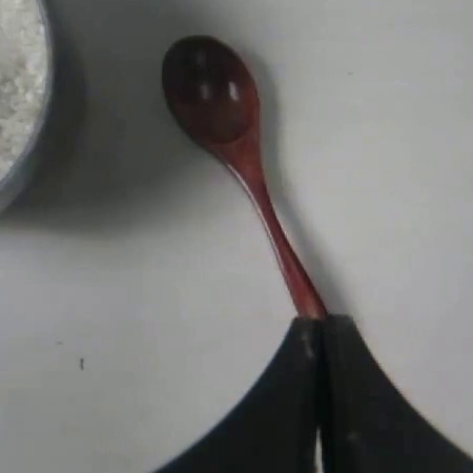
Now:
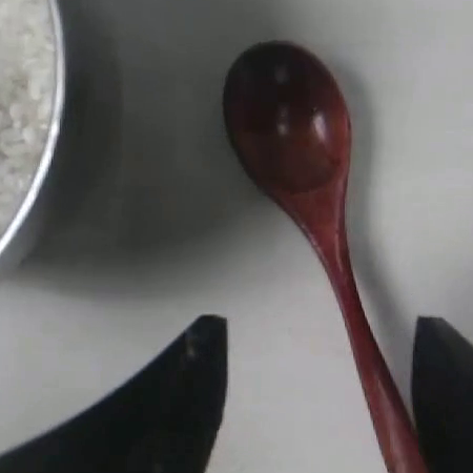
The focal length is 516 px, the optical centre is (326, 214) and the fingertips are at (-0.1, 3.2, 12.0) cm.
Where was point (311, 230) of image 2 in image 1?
[236, 169]
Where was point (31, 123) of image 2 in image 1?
[30, 89]
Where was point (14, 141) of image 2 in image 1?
[19, 101]
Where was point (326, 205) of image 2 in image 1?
[245, 151]
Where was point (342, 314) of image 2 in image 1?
[264, 229]
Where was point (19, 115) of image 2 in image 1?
[22, 84]
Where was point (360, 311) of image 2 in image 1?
[278, 227]
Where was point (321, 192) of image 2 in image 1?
[240, 142]
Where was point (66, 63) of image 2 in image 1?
[53, 48]
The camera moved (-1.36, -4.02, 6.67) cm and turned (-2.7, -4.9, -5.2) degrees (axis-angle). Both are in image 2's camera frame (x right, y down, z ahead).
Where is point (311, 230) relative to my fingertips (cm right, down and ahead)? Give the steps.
In image 1: (236, 169)
Lens distortion: small
Corrected for the turn = (236, 169) rotated by (2.7, 4.9, 5.2) degrees = (286, 139)
Parallax in y = 139 - 230 = -91 px
Pixels from centre = 139 - 214 = -75 px
Depth = (focal length * move down - pixels from centre * move ahead) / parallax = (516 * (-4.02) - (-75) * 6.67) / (-91) = (-2074.32 - (-500.25)) / (-91) = -1574.07 / (-91) = 17.3 cm
Right of the camera = (x - centre x) * depth / focal length = (311 - 326) * 17.3 / 516 = -0.5 cm
Down from the camera = (y - centre y) * depth / focal length = (230 - 214) * 17.3 / 516 = 0.5 cm
From the fingertips = (right, down, depth) - fingertips = (-0.5, 0.5, 17.3) - (-0.1, 3.2, 12.0) = (-0.4, -2.7, 5.3) cm
Between the fingers? no
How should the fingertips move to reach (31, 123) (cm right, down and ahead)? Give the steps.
In image 1: (30, 89)
Lens distortion: small
Corrected for the turn = (30, 89) rotated by (2.7, 4.9, 5.2) degrees = (96, 45)
Parallax in y = 45 - 123 = -78 px
Pixels from centre = 45 - 214 = -169 px
Depth = (focal length * move down - pixels from centre * move ahead) / parallax = (516 * (-4.02) - (-169) * 6.67) / (-78) = (-2074.32 - (-1127.23)) / (-78) = -947.09 / (-78) = 12.1 cm
Right of the camera = (x - centre x) * depth / focal length = (31 - 326) * 12.1 / 516 = -6.9 cm
Down from the camera = (y - centre y) * depth / focal length = (123 - 214) * 12.1 / 516 = -2.1 cm
From the fingertips = (right, down, depth) - fingertips = (-6.9, -2.1, 12.1) - (-0.1, 3.2, 12.0) = (-6.8, -5.3, 0.1) cm
Between the fingers? no
